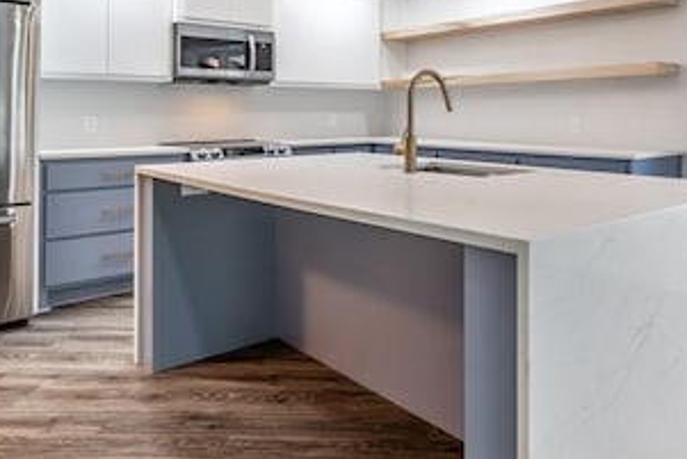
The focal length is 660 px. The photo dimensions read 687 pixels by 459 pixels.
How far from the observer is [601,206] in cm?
153

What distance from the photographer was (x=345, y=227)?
277cm

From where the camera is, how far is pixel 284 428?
8.21 ft

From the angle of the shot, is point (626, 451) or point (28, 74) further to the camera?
point (28, 74)

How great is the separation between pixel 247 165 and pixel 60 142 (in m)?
2.26

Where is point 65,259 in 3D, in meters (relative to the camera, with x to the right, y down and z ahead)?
(-1.55, 0.13, 4.13)

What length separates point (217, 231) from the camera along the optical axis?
3130 millimetres

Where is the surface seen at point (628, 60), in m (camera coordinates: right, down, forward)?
(1.87, -1.10, 4.00)

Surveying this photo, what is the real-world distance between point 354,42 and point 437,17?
0.76 metres

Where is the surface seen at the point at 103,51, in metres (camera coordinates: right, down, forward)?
(-1.48, -1.15, 4.33)

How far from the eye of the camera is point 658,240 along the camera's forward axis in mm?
1462

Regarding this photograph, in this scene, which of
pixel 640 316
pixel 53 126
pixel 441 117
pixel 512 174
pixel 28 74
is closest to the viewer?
pixel 640 316

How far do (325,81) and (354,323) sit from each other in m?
3.08

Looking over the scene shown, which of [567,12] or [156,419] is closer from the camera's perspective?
[156,419]

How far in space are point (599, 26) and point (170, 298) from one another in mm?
3153

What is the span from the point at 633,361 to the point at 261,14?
13.7 feet

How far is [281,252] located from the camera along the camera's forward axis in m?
3.25

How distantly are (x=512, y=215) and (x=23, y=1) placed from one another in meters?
3.30

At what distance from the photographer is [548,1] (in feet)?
14.8

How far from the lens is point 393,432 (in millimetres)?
2418

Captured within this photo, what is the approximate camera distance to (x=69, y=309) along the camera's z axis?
422 centimetres

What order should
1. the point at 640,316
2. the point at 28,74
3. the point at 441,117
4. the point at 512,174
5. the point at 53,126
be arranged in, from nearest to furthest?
the point at 640,316, the point at 512,174, the point at 28,74, the point at 53,126, the point at 441,117
